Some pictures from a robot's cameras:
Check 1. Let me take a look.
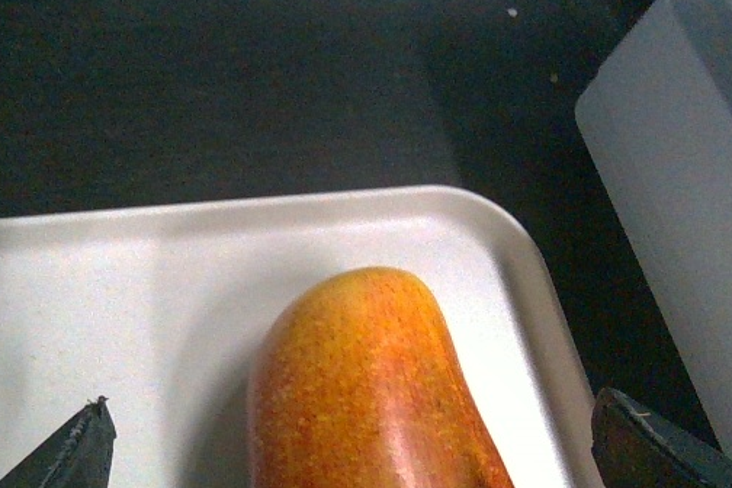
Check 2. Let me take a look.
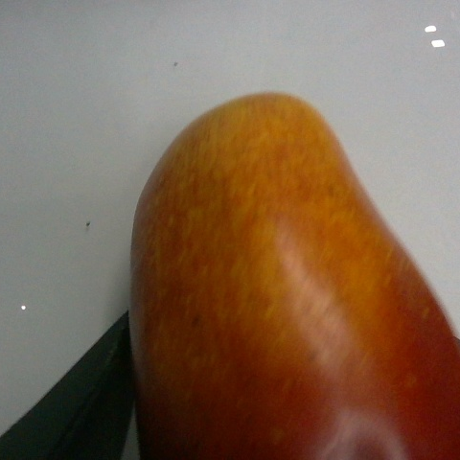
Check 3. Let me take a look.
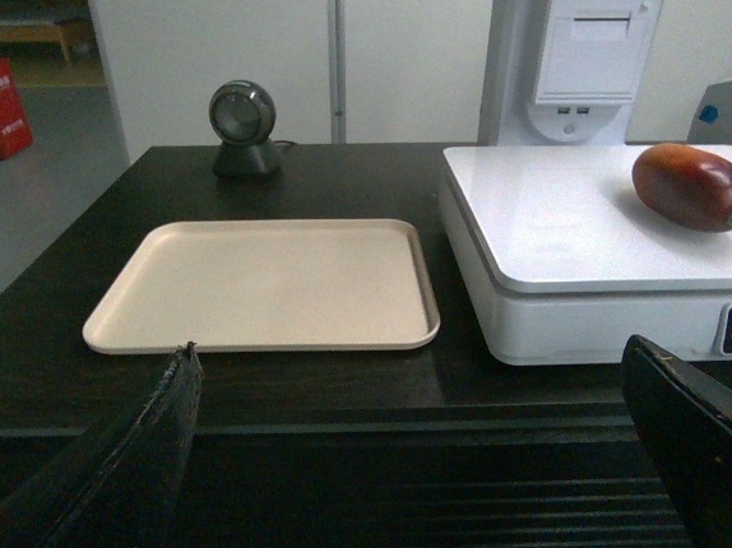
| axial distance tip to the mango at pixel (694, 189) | 28cm |
